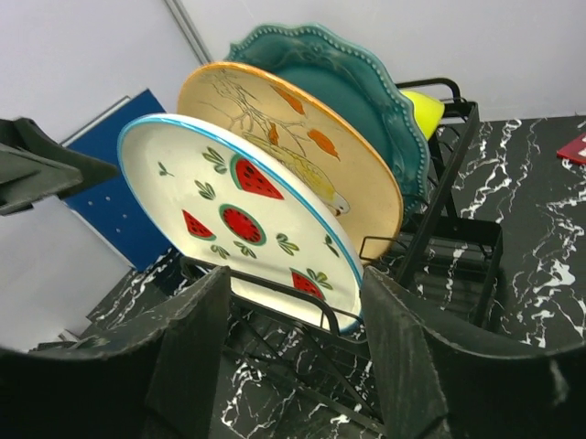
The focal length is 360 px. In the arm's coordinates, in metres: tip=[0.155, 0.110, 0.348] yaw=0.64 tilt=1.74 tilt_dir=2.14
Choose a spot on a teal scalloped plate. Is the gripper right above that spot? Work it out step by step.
Teal scalloped plate: pixel (336, 70)
Going straight down, the gripper lands: below the picture
Gap right in the picture ≈ 0.040 m
Gap up in the picture ≈ 0.157 m
Picture right, in the arm's axes = (cos(yaw), sin(yaw)) = (cos(0.64), sin(0.64)) = (0.802, 0.597)
Picture up, in the arm's axes = (-sin(yaw), cos(yaw)) = (-0.597, 0.802)
Move = gap right × picture right + gap up × picture up = 0.040 × (0.802, 0.597) + 0.157 × (-0.597, 0.802) = (-0.062, 0.150) m
New position = tip + move = (0.155, 0.110) + (-0.062, 0.150) = (0.093, 0.260) m
Length of the move = √((-0.062)² + 0.150²) = 0.162 m
Lined up (within 0.02 m)? 0.162 ≥ 0.02, so no
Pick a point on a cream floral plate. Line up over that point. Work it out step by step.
Cream floral plate: pixel (224, 201)
Going straight down, the gripper lands: below the picture
Gap right in the picture ≈ -0.058 m
Gap up in the picture ≈ 0.097 m
Picture right, in the arm's axes = (cos(yaw), sin(yaw)) = (cos(0.64), sin(0.64)) = (0.802, 0.597)
Picture up, in the arm's axes = (-sin(yaw), cos(yaw)) = (-0.597, 0.802)
Move = gap right × picture right + gap up × picture up = -0.058 × (0.802, 0.597) + 0.097 × (-0.597, 0.802) = (-0.104, 0.043) m
New position = tip + move = (0.155, 0.110) + (-0.104, 0.043) = (0.051, 0.153) m
Length of the move = √((-0.104)² + 0.043²) = 0.113 m
Lined up before moving (within 0.02 m)? 0.113 ≥ 0.02, so no
